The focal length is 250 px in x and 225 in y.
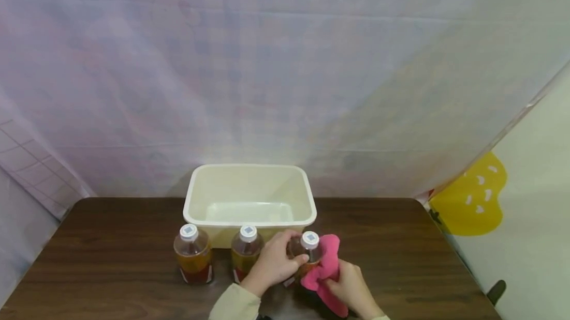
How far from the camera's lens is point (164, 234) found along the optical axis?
23.86 inches

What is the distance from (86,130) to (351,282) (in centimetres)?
58.6

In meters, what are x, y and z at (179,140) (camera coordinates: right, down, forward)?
(-0.232, -0.048, 0.544)

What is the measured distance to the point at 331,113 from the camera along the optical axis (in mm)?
507

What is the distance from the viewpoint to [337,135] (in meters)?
0.56

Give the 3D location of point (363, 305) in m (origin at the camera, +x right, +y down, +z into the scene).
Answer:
(0.125, 0.259, 0.413)

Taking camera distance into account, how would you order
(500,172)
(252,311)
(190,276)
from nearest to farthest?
(252,311), (190,276), (500,172)

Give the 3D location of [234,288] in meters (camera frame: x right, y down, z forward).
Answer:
(-0.077, 0.219, 0.378)

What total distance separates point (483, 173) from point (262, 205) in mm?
544

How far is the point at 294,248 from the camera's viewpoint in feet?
1.54

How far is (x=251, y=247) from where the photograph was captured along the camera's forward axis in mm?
460

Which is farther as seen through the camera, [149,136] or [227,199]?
[227,199]

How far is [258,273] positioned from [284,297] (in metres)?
0.19

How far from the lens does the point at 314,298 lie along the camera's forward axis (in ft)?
1.76

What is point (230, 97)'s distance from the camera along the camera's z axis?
464mm

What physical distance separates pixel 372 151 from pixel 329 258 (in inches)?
11.70

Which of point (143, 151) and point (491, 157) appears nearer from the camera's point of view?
point (143, 151)

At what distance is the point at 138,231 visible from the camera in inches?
23.64

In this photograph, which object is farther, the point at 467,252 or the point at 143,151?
the point at 467,252

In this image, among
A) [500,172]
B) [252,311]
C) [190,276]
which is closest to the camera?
[252,311]

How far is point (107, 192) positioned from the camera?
646 mm

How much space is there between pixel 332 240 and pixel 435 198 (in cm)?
48.1

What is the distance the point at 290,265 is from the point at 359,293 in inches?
5.07
